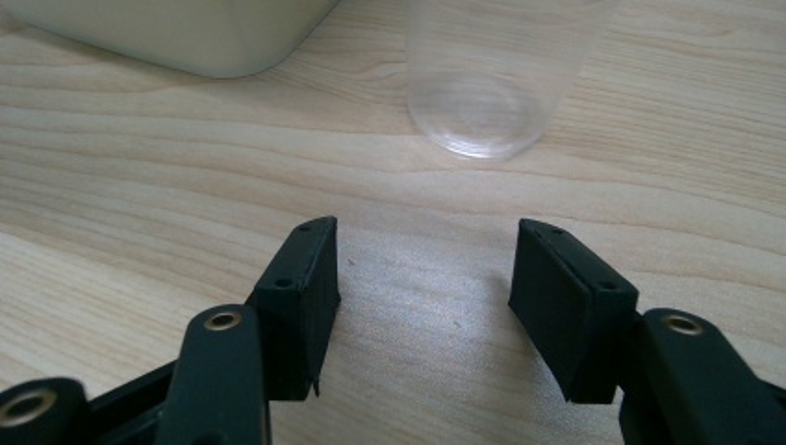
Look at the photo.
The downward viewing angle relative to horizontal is 59°.
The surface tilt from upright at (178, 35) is 3°.
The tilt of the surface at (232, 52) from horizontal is 88°.
